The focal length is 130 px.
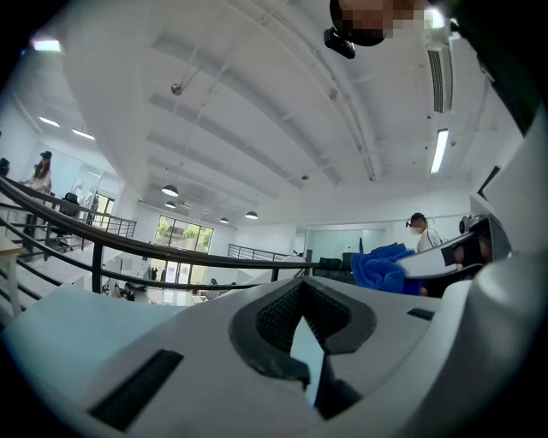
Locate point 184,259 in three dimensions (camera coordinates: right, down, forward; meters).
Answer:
(-0.575, 0.309, 0.731)

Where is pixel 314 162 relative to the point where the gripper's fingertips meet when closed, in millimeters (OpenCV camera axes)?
(1161, -1417, 3141)

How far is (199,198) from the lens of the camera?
19.484 feet

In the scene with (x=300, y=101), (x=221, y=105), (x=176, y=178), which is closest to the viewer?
(x=300, y=101)

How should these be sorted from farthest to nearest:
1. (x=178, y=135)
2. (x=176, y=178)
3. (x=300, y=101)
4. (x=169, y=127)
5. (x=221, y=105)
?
(x=176, y=178)
(x=178, y=135)
(x=169, y=127)
(x=221, y=105)
(x=300, y=101)

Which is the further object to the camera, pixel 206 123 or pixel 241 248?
pixel 241 248

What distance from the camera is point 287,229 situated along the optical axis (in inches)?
213.47

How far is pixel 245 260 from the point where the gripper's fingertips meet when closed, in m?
1.04

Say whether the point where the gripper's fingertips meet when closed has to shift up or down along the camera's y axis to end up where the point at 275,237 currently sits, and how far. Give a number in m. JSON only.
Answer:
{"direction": "down", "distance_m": 1.019}

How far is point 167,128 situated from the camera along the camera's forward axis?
2.59m

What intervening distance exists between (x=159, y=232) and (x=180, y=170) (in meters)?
3.59

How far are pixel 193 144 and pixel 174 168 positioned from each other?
171.1cm

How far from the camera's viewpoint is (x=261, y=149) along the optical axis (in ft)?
11.27

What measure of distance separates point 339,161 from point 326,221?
195.9cm

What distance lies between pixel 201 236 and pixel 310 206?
5.64 metres

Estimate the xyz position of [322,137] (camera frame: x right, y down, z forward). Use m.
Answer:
(1.167, -1.743, 2.583)

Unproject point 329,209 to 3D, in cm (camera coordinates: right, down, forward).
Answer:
(194.9, -13.8, 411.8)

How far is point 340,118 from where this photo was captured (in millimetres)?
1751

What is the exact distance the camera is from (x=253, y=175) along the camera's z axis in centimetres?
466.2

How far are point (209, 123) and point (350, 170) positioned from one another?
159.74 inches

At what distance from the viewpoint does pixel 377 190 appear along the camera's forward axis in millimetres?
3145

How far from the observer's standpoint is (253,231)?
645.5 cm

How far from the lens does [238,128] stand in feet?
9.17

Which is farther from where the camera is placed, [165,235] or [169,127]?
[165,235]

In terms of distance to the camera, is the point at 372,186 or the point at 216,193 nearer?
the point at 372,186

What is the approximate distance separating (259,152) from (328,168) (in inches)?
82.41

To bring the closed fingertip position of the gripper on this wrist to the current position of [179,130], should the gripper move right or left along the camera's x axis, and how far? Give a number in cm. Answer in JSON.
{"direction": "left", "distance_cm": 252.4}
